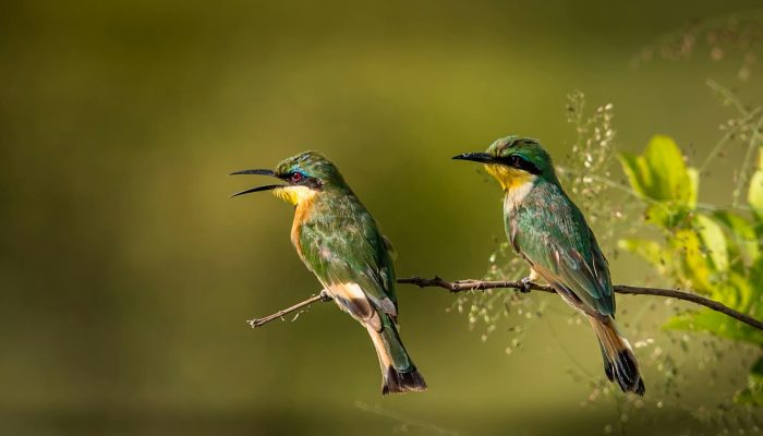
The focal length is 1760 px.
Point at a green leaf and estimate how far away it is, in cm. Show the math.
Pixel: (663, 181)
Edge pixels: (646, 145), (682, 222)
Apparent size = √((682 − 646)² + (222 − 145)²) = 85 px
Physical size ≈ 4.7 cm
Distance = focal length × physical size / apparent size = 1760 × 4.7 / 85 = 97.3 cm
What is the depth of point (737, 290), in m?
1.030
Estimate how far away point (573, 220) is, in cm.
88.3
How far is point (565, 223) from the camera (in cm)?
88.3
